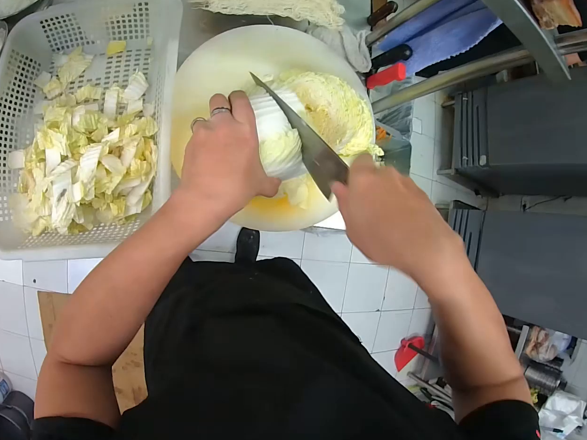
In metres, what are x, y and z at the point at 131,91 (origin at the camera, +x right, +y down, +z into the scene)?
(-0.289, -0.237, 0.426)

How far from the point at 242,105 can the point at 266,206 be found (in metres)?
0.183

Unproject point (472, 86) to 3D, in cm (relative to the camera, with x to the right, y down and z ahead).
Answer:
(111.7, -84.8, 141.1)

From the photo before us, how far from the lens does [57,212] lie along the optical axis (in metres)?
0.331

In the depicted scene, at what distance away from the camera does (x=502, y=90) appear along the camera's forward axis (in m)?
1.209

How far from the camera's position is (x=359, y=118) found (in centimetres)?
41.2

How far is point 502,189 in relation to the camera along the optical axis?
158.3cm

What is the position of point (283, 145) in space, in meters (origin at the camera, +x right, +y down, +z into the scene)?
(-0.012, -0.085, 0.326)

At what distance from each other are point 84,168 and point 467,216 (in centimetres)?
164.6

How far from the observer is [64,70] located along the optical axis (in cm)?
36.4

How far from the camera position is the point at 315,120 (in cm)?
39.9

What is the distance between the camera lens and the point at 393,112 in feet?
3.188

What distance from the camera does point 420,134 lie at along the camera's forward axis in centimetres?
165.0

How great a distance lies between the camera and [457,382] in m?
0.248

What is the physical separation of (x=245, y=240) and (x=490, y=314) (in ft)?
3.763

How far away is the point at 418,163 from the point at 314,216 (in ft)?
4.644

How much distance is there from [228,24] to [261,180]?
43.2cm

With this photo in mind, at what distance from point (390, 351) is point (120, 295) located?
1.808m
